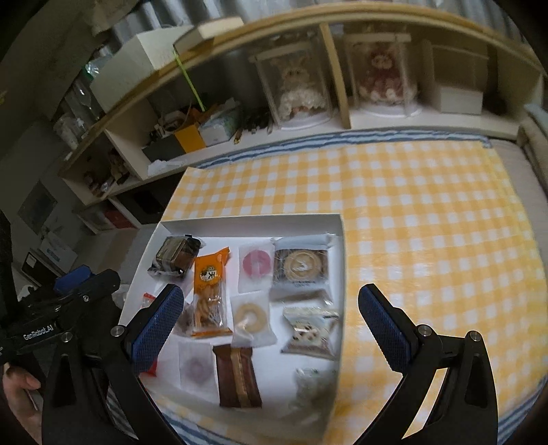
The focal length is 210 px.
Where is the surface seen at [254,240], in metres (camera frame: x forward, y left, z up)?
(0.328, 0.022, -0.023)

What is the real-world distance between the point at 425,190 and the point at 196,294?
1.300 feet

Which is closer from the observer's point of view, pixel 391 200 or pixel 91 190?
pixel 391 200

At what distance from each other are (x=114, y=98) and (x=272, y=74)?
0.441 meters

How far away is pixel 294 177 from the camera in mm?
382

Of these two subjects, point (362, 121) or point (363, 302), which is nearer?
point (363, 302)

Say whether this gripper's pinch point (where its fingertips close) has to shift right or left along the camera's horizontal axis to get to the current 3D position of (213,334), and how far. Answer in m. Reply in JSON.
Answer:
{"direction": "left", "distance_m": 0.074}

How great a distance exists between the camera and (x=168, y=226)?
1.191 ft

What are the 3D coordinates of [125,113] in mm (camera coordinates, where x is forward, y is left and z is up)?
(558, 527, 413)

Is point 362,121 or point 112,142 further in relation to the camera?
point 112,142

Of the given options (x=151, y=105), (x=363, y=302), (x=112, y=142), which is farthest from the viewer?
(x=151, y=105)

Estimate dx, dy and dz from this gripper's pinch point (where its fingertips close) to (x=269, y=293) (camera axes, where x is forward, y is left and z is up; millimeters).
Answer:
(133, -1, -51)

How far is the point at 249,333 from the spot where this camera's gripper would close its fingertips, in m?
0.152

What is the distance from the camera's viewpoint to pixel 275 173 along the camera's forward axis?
40.4 cm

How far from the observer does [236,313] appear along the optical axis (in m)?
0.261

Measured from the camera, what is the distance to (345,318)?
19.4 cm

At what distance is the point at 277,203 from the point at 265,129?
295mm

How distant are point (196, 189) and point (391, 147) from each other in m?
0.428

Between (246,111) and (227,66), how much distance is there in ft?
0.605

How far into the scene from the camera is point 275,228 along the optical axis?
30.8 centimetres

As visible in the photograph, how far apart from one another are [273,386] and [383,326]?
0.195 meters

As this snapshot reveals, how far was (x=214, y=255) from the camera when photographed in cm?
30.7

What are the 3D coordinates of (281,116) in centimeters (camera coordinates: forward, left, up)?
(49.0, -3.3, 28.0)

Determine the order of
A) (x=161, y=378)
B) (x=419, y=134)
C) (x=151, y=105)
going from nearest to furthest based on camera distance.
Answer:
(x=161, y=378), (x=419, y=134), (x=151, y=105)

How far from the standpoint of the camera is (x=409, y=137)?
33.5 centimetres

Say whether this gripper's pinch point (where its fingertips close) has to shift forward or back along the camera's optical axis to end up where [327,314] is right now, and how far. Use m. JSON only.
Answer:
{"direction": "forward", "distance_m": 0.081}

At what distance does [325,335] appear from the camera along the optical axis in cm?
19.9
